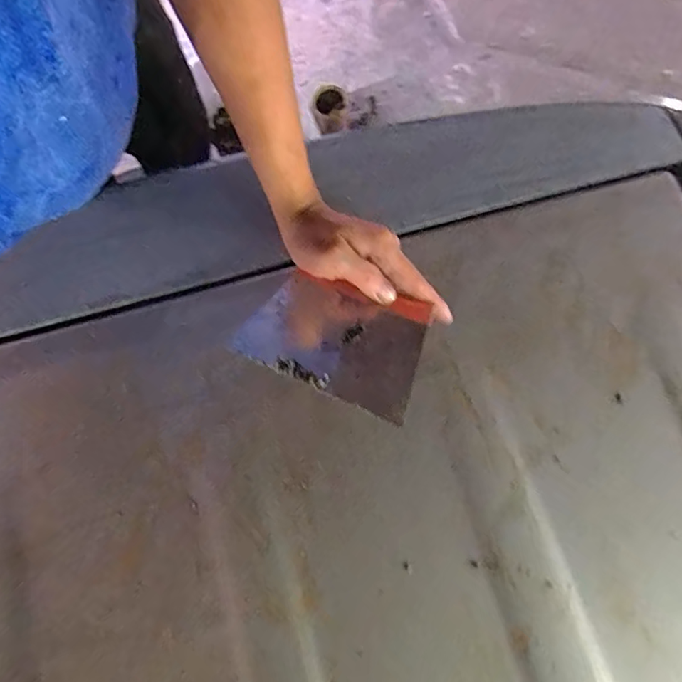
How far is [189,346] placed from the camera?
427mm

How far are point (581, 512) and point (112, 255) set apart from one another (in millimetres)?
453

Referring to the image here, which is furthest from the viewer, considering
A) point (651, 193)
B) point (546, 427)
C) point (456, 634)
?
point (651, 193)

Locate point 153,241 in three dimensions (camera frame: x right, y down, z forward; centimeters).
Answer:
(-17.1, -9.0, 45.0)

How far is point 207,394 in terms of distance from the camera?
1.358 feet

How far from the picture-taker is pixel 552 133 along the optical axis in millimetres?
504

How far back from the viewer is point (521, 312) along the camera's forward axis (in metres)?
0.435

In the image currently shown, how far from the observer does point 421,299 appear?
38.7 cm

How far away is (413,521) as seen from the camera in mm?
383

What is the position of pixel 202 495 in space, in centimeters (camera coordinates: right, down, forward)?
(-10.9, 12.1, 38.8)

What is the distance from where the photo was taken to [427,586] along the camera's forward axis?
37.3cm

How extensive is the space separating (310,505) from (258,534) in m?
0.045

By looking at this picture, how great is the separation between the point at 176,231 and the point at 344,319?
0.185 m

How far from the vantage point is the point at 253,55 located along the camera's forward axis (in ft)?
1.121

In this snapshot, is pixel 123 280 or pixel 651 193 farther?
pixel 651 193

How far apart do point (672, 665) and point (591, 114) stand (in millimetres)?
498

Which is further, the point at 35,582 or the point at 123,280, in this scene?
the point at 123,280

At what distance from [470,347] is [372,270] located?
116mm

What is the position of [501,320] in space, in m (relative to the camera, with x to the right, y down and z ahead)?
(0.141, -0.018, 0.433)

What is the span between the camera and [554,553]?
1.255ft

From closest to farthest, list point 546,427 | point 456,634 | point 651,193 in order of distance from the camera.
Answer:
1. point 456,634
2. point 546,427
3. point 651,193

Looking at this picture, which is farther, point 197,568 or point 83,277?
point 83,277

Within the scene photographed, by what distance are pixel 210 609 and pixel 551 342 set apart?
348mm
